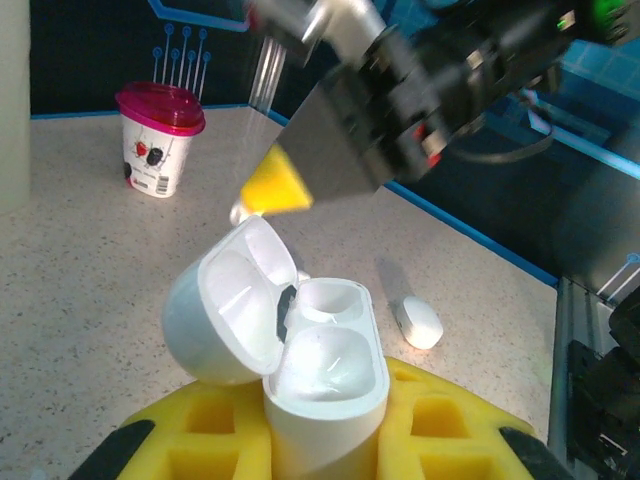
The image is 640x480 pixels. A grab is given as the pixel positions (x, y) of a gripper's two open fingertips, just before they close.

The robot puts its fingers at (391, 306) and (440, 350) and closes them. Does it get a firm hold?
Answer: Yes

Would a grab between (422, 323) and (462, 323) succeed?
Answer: No

